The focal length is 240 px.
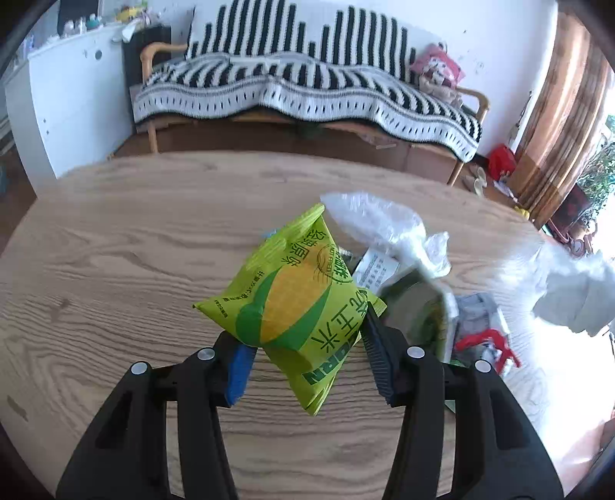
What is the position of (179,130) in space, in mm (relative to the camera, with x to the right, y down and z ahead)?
(-870, -799, 1278)

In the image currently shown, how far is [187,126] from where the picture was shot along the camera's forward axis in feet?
4.348

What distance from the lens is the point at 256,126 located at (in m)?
1.389

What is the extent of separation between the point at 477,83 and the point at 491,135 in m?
0.563

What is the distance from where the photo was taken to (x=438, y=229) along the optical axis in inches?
11.77

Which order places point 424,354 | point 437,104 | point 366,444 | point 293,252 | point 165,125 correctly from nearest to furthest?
point 424,354, point 293,252, point 366,444, point 437,104, point 165,125

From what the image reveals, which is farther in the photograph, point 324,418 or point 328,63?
point 328,63

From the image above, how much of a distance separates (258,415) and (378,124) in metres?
1.013

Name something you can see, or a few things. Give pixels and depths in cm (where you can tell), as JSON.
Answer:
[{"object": "striped-blanket sofa", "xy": [308, 89], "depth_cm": 75.3}, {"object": "wooden table", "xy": [115, 269], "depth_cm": 18.9}, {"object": "white cabinet", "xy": [77, 100]}, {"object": "crumpled white plastic bag", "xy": [384, 227], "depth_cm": 24.6}]

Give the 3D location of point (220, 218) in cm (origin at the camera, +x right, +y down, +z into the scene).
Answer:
(-9.9, -3.5, 25.3)

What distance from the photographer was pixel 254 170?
1.038 ft

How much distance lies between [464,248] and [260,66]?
0.974 m

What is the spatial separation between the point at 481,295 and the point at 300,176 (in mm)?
269

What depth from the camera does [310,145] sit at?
4.280 feet

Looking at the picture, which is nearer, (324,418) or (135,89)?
(324,418)

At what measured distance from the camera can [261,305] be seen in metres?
0.091

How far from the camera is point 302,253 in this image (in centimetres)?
10.8

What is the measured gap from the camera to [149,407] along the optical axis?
0.051 m
